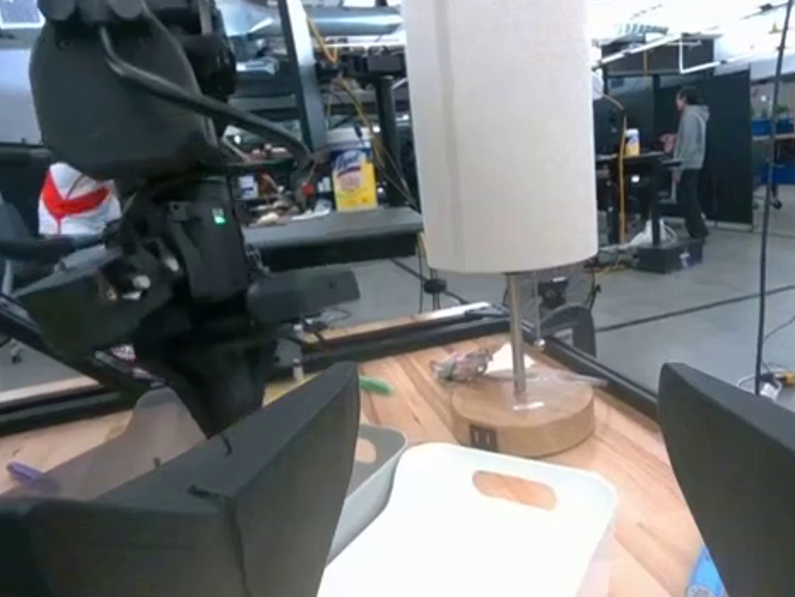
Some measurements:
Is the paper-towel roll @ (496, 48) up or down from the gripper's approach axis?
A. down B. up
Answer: B
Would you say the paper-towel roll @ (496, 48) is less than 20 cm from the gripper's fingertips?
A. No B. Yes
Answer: A
